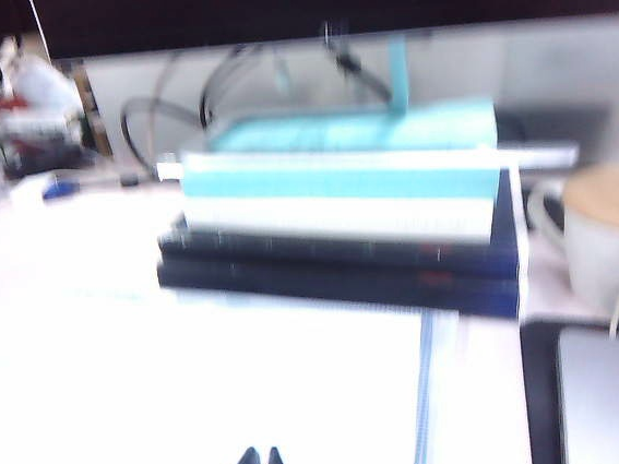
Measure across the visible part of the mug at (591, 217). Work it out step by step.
True span: about 9.4 cm
Edges: (591, 169), (591, 305)
Apparent span = 305 - 169 = 136 px
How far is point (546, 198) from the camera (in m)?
0.388
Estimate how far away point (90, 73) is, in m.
0.637
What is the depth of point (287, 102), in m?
0.540
